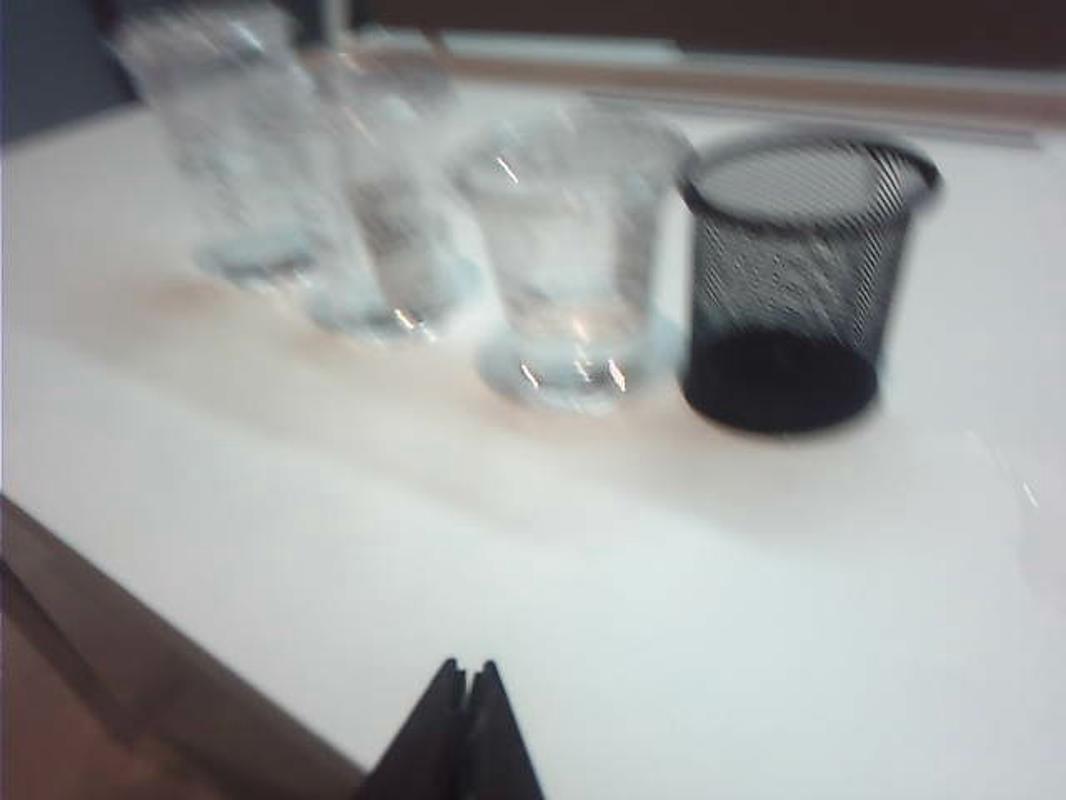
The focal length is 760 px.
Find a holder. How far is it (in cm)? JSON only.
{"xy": [803, 280], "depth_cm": 26.8}
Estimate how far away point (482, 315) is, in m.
0.410
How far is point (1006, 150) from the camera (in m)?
0.519
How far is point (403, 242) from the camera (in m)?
0.367
